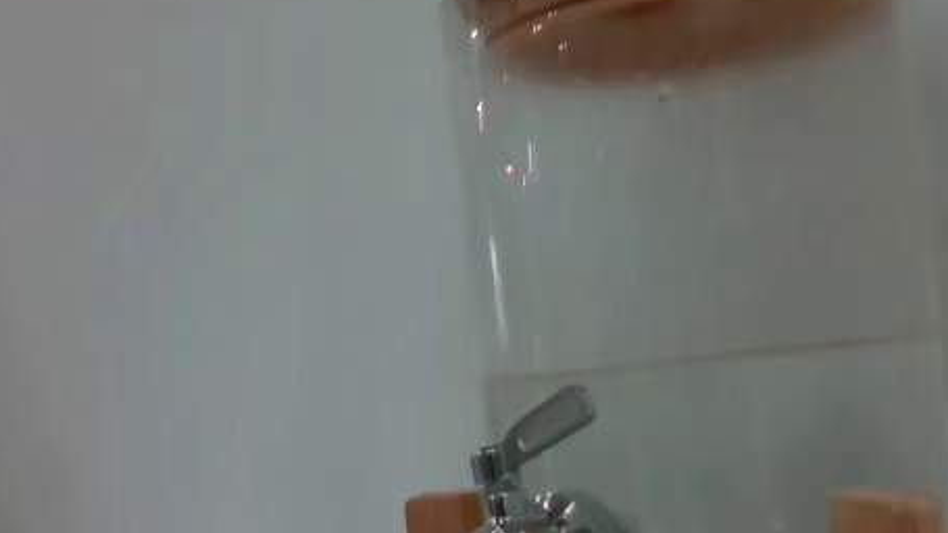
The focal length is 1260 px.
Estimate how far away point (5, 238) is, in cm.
97.1
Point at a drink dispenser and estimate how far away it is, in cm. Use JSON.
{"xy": [696, 192], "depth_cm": 36.1}
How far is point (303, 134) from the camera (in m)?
0.73
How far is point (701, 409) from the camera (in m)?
0.36
